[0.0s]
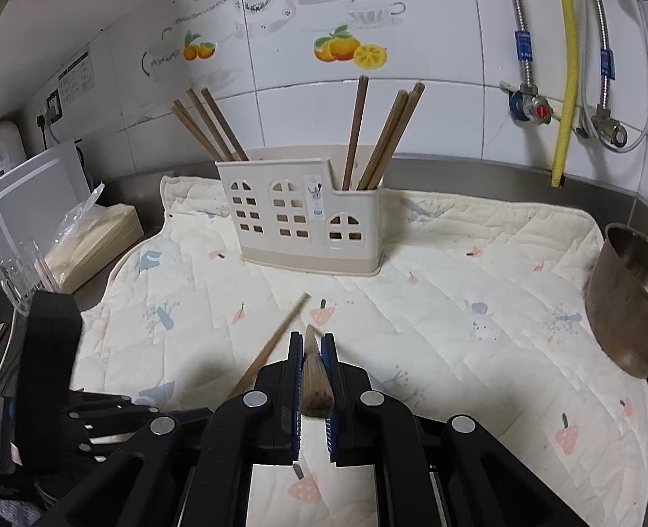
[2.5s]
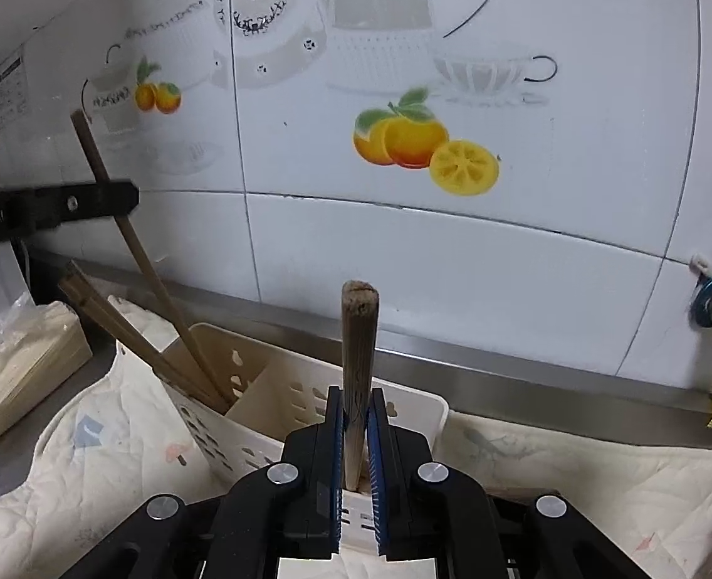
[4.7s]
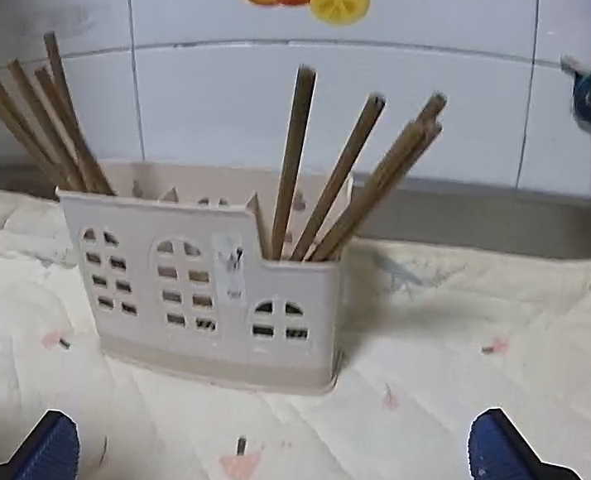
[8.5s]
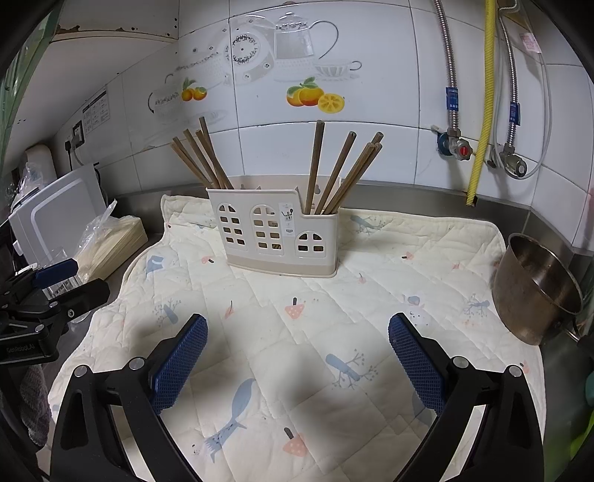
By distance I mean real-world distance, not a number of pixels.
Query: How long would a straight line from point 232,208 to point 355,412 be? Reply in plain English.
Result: The Euclidean distance from point 232,208 to point 355,412 measures 12.0 inches.
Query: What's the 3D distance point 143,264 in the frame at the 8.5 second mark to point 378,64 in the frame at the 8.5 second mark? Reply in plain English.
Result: distance from point 143,264 in the frame at the 8.5 second mark to point 378,64 in the frame at the 8.5 second mark is roughly 22.6 inches
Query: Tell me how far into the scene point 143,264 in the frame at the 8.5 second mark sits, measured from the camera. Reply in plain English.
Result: The camera's distance to point 143,264 in the frame at the 8.5 second mark comes out to 15.4 inches.
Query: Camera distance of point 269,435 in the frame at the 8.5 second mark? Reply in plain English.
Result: The camera depth at point 269,435 in the frame at the 8.5 second mark is 6.5 inches.
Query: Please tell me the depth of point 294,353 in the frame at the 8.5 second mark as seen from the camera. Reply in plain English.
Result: From where the picture was taken, point 294,353 in the frame at the 8.5 second mark is about 9.7 inches away.
